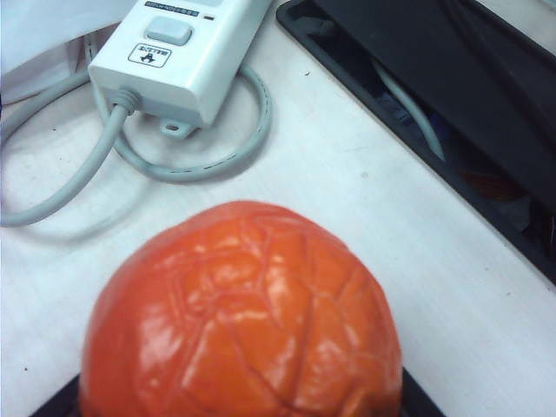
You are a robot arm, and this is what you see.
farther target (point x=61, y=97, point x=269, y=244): point x=61, y=97
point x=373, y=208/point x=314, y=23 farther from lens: point x=314, y=23
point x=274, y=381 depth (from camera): 66 mm
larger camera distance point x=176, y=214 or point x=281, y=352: point x=176, y=214
